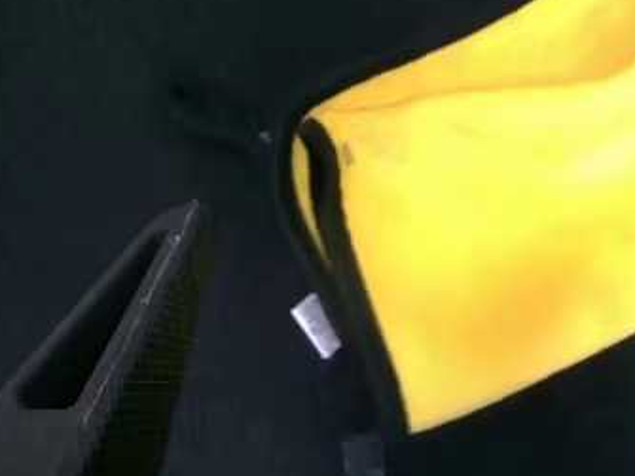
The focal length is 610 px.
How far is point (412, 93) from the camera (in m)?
0.23
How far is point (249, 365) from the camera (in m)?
0.24
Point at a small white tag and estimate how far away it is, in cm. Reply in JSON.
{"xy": [308, 313], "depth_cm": 24.6}
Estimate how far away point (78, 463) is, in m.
0.08
